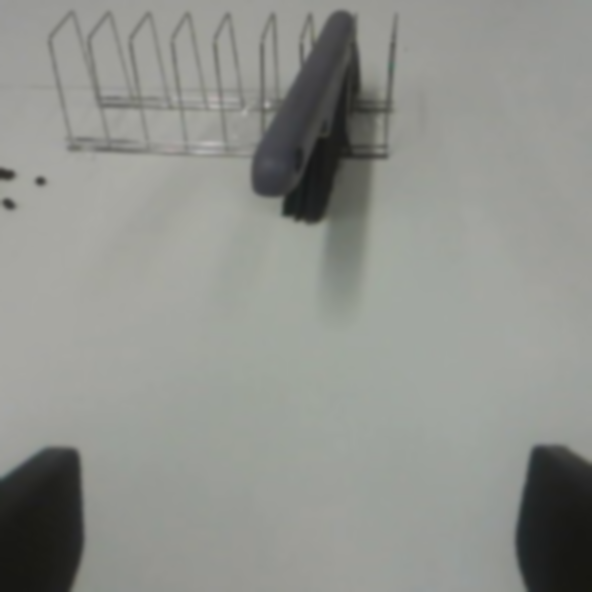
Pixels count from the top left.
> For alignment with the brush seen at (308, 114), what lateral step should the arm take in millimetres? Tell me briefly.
Roughly 12 mm right for the brush seen at (308, 114).
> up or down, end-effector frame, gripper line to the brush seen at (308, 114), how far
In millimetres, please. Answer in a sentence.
Nudge it 28 mm up.
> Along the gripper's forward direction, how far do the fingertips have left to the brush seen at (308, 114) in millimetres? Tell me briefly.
Roughly 366 mm ahead of the tips.
